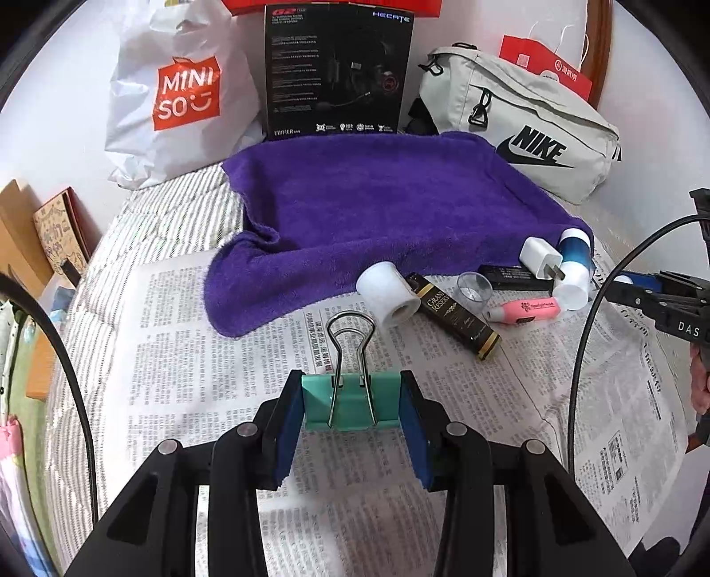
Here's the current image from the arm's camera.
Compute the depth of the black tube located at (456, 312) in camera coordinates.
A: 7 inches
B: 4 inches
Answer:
A
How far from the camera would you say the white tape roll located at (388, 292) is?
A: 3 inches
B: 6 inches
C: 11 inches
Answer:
B
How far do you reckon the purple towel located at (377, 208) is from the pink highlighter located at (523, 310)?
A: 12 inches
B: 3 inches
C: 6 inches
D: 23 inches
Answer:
C
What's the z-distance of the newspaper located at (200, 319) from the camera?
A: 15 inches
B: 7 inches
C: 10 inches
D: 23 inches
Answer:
B
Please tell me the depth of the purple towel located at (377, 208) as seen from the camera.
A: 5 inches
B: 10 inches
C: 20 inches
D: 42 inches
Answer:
B
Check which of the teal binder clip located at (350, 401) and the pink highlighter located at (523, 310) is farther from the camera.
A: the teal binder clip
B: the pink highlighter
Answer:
B
